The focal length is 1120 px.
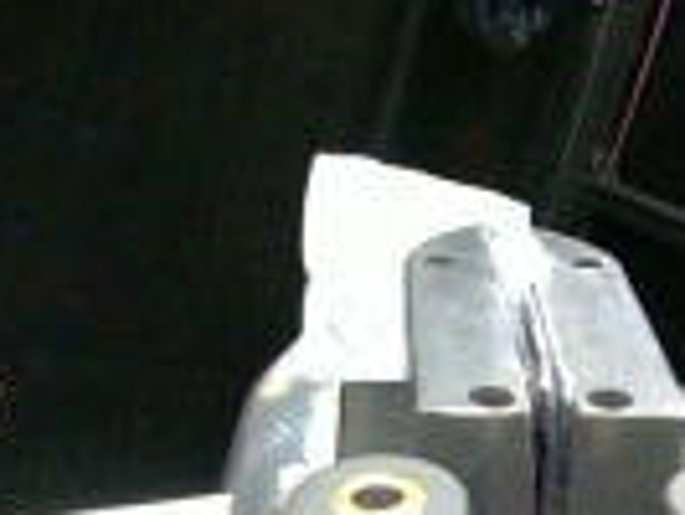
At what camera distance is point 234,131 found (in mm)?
1435

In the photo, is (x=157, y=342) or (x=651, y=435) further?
(x=157, y=342)

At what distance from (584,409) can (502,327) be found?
0.014 meters

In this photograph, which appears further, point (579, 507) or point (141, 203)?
point (141, 203)

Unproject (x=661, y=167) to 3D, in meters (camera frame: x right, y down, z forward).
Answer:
(0.442, -0.124, 1.527)

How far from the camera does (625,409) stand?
79 mm

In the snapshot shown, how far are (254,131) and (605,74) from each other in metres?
0.474

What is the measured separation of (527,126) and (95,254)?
66.8 cm

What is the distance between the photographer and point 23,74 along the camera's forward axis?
1273mm

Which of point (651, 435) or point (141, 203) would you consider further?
point (141, 203)

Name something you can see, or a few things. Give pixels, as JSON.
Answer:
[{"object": "bag", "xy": [383, 244]}]

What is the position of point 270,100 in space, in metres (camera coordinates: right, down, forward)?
(-0.090, -0.200, 1.448)

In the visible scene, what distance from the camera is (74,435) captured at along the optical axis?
1.437m

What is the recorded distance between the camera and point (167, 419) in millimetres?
1506

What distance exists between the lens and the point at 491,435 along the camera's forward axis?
7.9 cm

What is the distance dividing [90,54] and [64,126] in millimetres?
88

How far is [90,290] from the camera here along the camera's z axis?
1.392 m

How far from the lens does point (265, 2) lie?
4.611ft
